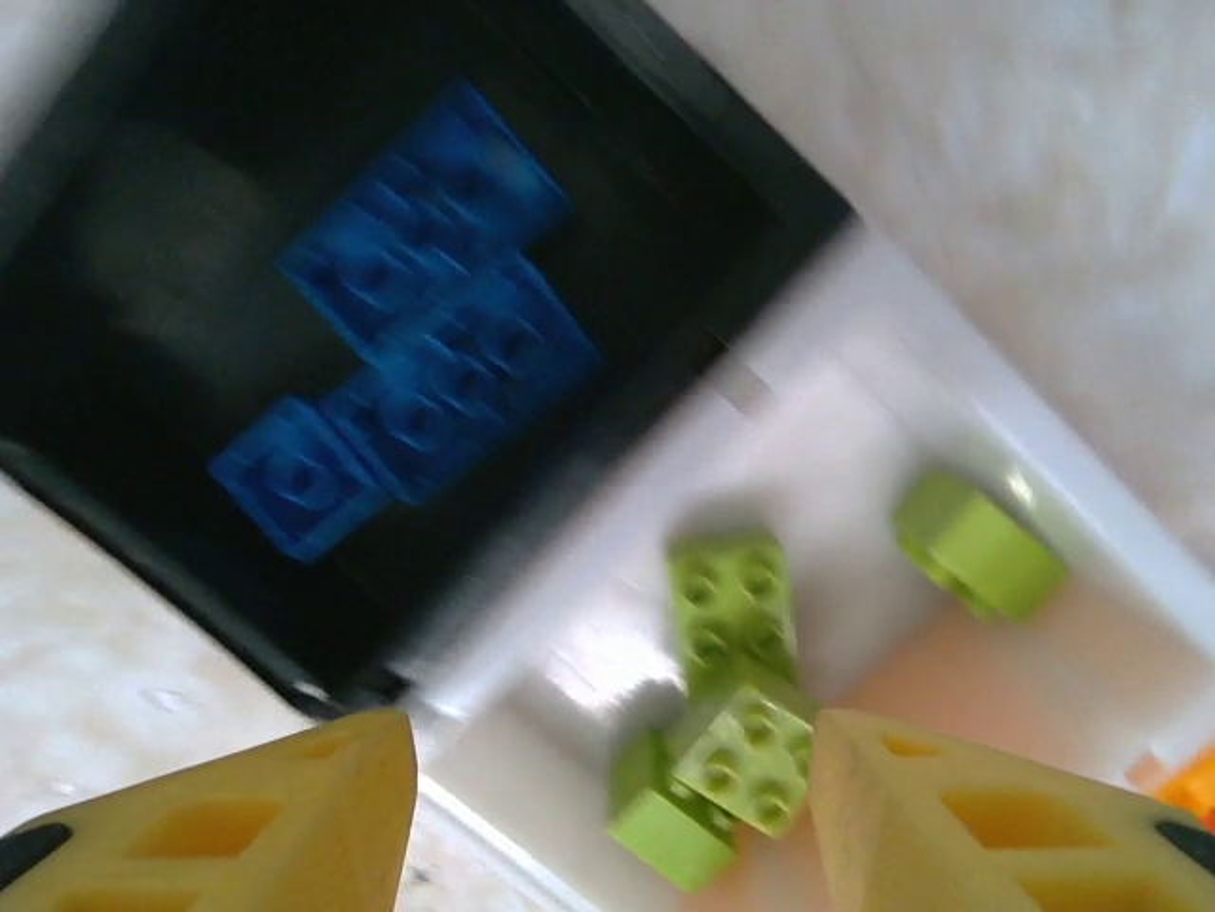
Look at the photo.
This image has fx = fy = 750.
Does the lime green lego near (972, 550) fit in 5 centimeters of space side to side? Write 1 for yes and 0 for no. 1
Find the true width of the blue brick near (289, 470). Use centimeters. 3.7 centimeters
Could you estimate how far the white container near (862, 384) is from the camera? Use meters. The camera is 0.205 meters from the white container near (862, 384).
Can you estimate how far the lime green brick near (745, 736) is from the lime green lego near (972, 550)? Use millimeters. It comes to 73 millimeters.
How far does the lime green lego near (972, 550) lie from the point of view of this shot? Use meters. Looks like 0.184 meters.
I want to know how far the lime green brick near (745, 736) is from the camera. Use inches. About 7.3 inches from the camera.
